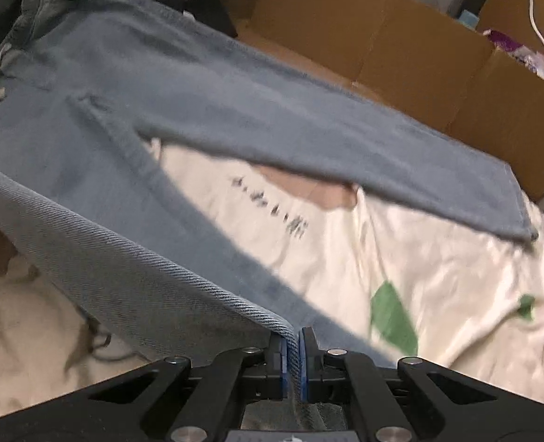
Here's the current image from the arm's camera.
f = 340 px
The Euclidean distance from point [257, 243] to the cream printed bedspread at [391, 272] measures 0.146 m.
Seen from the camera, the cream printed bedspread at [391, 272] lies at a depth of 0.352 m.
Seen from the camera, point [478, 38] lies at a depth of 0.481 m.
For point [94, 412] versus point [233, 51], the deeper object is point [233, 51].
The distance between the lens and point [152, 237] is 0.309 m.
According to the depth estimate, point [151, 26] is 0.508 m from the camera.
